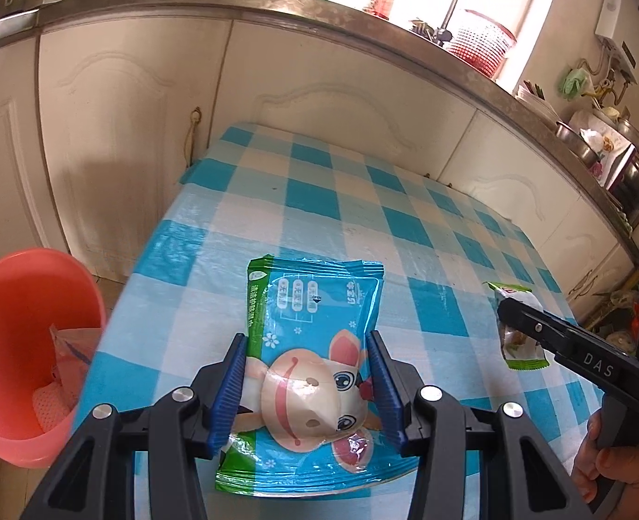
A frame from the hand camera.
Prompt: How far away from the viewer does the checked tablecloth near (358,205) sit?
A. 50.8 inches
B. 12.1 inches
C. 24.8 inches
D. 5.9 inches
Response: B. 12.1 inches

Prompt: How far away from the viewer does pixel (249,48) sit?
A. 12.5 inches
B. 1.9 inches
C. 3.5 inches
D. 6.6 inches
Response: A. 12.5 inches

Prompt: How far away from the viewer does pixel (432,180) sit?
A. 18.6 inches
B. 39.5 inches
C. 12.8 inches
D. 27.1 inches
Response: A. 18.6 inches

